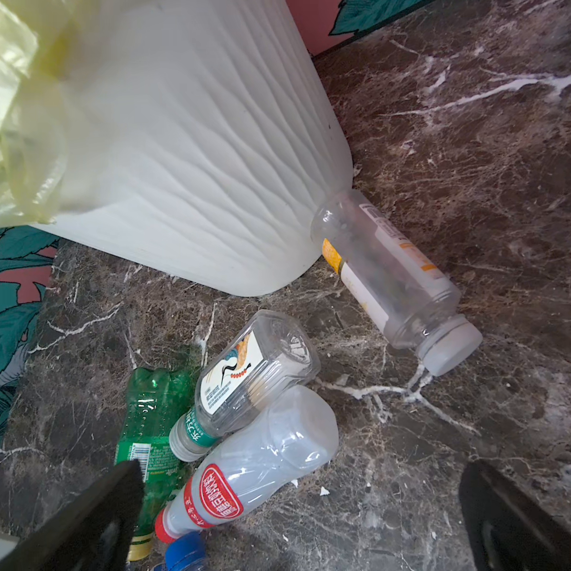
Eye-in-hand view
Counting only the direction the gripper points, the green bottle is ahead of the jaw tips by 7.4 inches.
